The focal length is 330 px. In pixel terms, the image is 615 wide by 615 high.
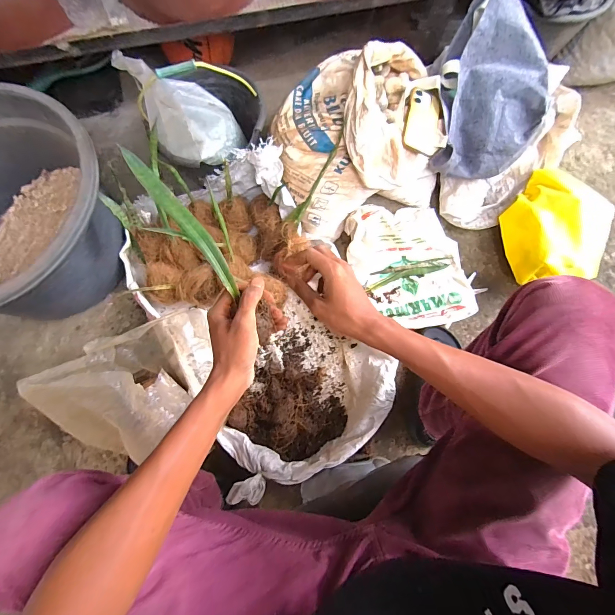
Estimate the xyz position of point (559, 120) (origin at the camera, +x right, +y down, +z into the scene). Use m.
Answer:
(0.633, -0.471, 0.819)

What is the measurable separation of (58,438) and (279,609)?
2.218ft

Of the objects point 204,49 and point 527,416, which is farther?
point 204,49

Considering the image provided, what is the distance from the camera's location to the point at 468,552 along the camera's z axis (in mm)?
382

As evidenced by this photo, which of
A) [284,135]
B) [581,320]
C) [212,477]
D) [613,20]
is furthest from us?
[613,20]

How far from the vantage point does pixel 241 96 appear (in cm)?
82.0

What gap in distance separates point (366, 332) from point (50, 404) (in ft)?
1.932

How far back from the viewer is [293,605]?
372 millimetres

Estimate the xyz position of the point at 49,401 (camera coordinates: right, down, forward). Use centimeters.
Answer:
(-46.1, 16.8, 58.2)

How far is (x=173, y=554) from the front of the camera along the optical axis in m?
0.332

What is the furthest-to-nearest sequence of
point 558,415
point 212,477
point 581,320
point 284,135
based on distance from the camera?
1. point 284,135
2. point 212,477
3. point 581,320
4. point 558,415

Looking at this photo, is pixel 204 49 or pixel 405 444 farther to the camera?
pixel 204 49

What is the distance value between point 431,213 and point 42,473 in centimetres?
115.1

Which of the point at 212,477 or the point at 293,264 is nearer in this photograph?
the point at 293,264

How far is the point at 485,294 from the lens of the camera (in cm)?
83.8

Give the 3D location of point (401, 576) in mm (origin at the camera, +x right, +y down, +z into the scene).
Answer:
(110, 316, 383)

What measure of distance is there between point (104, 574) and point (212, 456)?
454 mm

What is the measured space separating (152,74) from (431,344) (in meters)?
0.674

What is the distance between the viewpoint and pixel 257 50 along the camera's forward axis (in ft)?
3.178

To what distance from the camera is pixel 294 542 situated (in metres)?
0.427

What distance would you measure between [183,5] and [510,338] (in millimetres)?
838

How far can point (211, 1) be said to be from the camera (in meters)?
0.649

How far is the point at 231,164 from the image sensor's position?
2.393 feet
